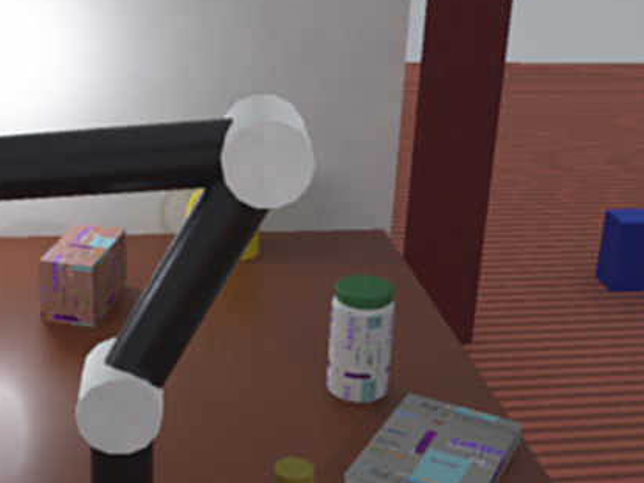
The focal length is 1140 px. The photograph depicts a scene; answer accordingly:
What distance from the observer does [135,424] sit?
0.898 meters

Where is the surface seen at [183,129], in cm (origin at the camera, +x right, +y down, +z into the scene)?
(-10.4, -8.4, 85.3)

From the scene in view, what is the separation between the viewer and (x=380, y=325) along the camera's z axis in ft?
3.932

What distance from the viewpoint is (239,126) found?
82.4cm

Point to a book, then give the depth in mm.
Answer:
(433, 462), 1095 mm

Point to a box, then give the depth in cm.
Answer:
(83, 275), 134.0 cm

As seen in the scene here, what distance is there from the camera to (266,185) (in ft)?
2.738

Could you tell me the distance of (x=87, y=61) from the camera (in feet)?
5.052

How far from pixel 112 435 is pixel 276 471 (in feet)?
0.469

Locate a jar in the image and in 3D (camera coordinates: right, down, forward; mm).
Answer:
(360, 339), at (41, 103, 1199)

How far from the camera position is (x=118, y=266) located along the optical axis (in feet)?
4.714

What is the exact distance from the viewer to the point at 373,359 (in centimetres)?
121.0

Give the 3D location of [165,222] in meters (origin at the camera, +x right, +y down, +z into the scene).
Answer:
(-0.228, -0.027, 1.650)

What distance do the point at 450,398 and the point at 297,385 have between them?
16.9 cm

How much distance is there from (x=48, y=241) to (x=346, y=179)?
44.0 cm

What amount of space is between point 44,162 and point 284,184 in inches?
7.34

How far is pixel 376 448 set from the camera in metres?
1.111
